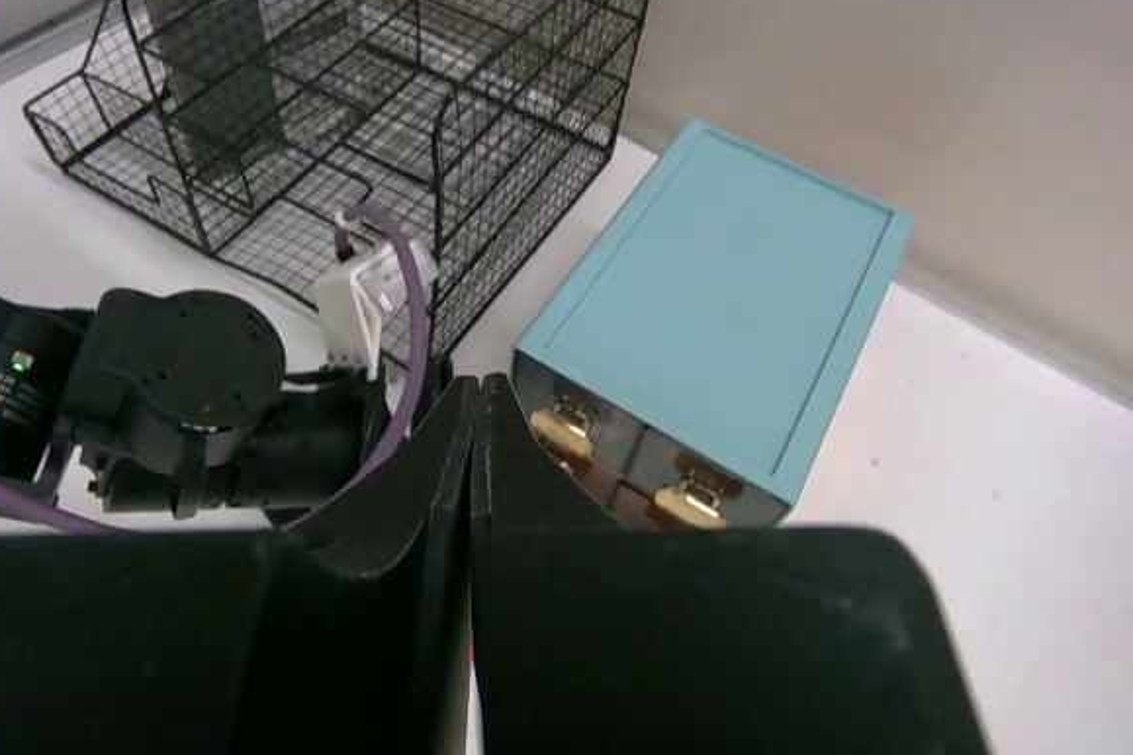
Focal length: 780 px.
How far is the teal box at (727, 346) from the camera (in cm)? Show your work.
Real size: about 15.8 cm
Edges: (568, 276), (840, 397)
Size in pixels = sqrt((840 - 568)^2 + (397 - 276)^2) = 298 px
Distance from the camera = focal length * real size / size in pixels = 780 * 15.8 / 298 = 41.4 cm
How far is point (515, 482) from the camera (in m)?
0.091
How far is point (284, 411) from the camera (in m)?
0.348
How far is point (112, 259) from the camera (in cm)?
61.1
